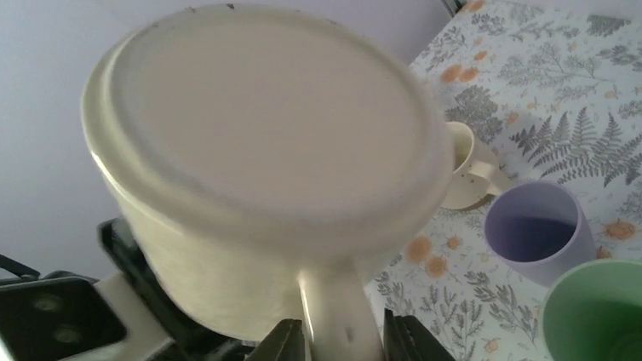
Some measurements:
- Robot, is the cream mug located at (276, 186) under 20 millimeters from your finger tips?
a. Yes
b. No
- b
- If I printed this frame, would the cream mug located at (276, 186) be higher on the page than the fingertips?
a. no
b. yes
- b
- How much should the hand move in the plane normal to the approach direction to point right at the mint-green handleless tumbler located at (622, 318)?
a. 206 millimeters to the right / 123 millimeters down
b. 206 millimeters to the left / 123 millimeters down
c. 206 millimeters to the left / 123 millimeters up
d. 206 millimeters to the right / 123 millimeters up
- a
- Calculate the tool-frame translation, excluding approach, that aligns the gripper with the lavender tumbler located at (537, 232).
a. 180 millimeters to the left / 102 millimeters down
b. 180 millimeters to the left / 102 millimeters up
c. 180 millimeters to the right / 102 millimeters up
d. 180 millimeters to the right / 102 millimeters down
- d
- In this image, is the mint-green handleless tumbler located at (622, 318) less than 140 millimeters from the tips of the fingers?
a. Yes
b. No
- b
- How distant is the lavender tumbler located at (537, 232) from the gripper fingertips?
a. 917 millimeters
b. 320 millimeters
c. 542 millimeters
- b
